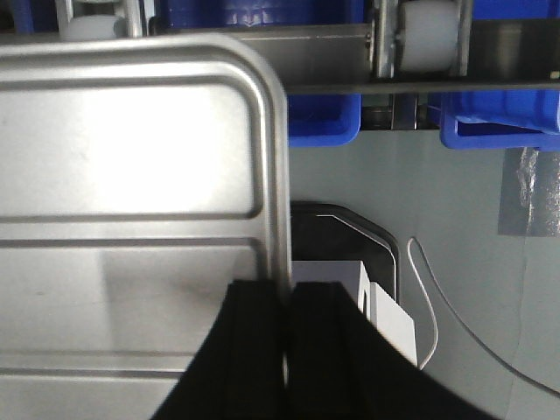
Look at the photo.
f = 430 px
> At what distance from the camera does pixel (x=156, y=393) appear?
14.3 cm
> At what distance from the camera does pixel (x=382, y=269) appear?
89.2 cm
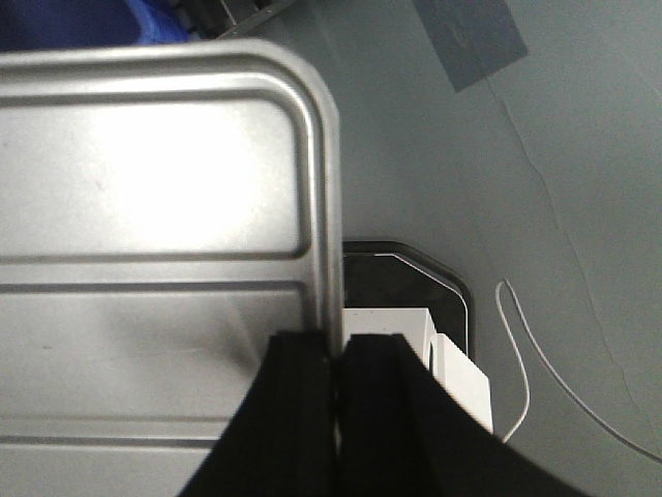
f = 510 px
> At what distance from the camera does pixel (x=562, y=432) appear?
113.2 cm
> At what distance from the camera does pixel (x=240, y=152) appear?
11.5 cm
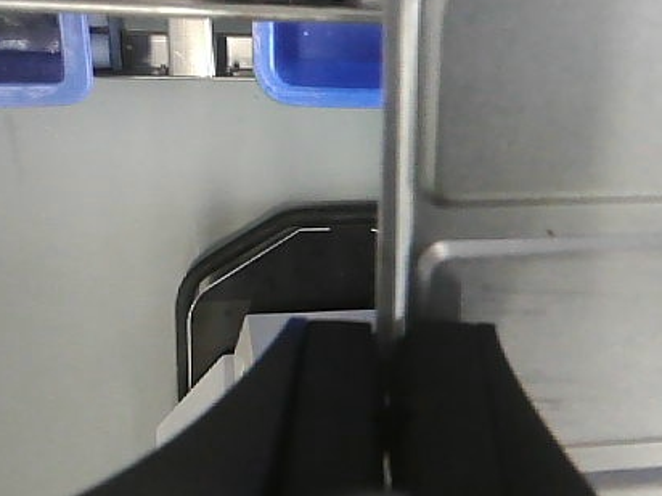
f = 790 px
> At what distance from the camera does pixel (x=212, y=265) appear?
81.5 cm
> At what distance from the camera does pixel (x=584, y=92) appear?
12.5 cm
